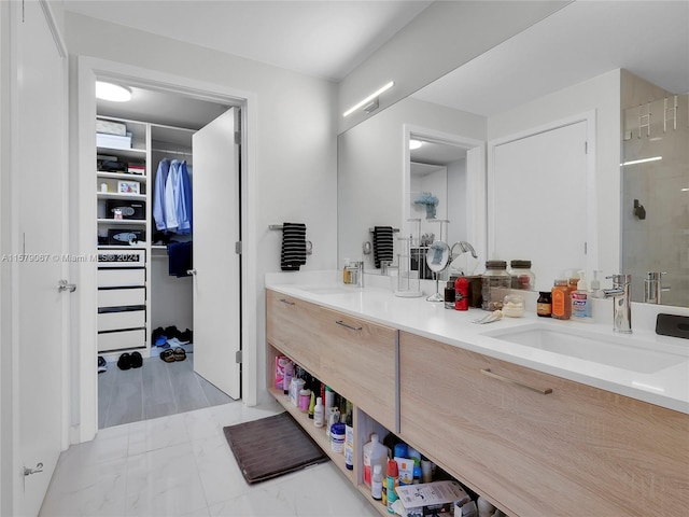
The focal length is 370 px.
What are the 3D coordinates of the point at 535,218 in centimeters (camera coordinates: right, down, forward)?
(75, -16, 146)

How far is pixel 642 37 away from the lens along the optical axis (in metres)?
1.15

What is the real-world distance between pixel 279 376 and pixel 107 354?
2081mm

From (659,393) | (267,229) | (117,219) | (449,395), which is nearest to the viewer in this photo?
(659,393)

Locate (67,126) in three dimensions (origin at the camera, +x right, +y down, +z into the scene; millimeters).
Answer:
(-1495, -711, 2004)

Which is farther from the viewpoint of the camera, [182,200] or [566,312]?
[182,200]

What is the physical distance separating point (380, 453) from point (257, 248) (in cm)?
151

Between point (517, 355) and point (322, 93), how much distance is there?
2447 mm

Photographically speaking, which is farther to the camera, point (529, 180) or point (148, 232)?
point (148, 232)

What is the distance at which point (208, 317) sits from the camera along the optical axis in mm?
2920

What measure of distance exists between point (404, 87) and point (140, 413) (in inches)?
102

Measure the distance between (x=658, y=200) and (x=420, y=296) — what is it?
3.56 ft

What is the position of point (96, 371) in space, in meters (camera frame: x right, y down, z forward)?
(-1.42, 0.64, 2.13)

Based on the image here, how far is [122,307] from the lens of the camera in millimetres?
3562

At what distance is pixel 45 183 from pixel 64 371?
39.7 inches

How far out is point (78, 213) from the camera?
6.71 ft

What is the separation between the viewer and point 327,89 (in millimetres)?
2777

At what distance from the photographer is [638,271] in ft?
3.80

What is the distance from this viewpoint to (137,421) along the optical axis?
228cm

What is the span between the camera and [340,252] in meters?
2.77

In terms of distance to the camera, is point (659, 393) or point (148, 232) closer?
point (659, 393)

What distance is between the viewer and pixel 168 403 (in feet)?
8.31

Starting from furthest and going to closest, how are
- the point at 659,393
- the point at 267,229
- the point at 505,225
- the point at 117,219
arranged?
the point at 117,219
the point at 267,229
the point at 505,225
the point at 659,393
